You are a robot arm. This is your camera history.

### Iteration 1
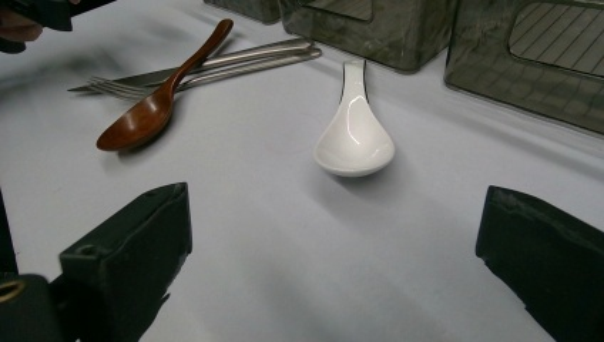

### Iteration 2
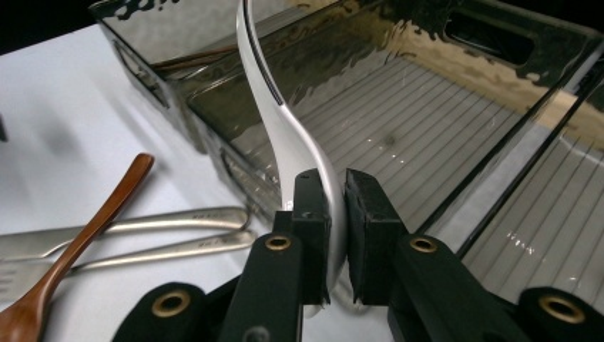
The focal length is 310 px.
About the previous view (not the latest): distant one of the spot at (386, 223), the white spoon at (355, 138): The white spoon at (355, 138)
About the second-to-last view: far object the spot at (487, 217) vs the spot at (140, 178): The spot at (140, 178)
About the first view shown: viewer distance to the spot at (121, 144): 21 cm
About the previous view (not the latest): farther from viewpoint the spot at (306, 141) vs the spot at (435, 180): The spot at (306, 141)
